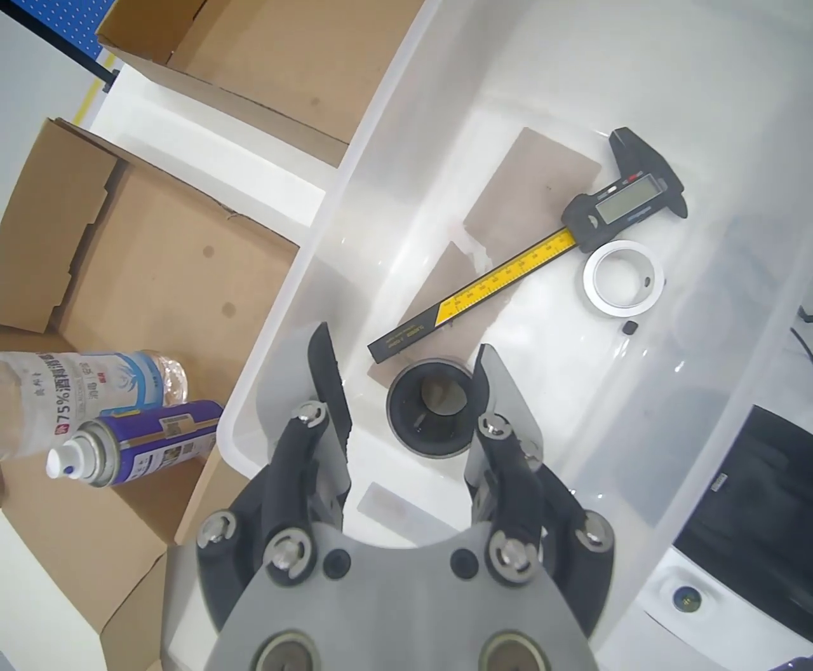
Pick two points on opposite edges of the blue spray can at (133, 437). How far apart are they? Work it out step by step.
True size ≈ 4.3 cm
Opposite edges: (127, 412), (143, 477)
Apparent size = sqrt((143 - 127)^2 + (477 - 412)^2) = 67 px
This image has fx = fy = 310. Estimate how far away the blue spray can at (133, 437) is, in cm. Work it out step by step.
Depth = focal length * true size / apparent size = 310 * 4.3 / 67 = 19.9 cm
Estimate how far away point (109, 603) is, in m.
0.262
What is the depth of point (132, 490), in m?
0.211
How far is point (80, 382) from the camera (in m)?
0.184
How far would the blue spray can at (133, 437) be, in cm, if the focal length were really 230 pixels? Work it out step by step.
Depth = focal length * true size / apparent size = 230 * 4.3 / 67 = 14.8 cm
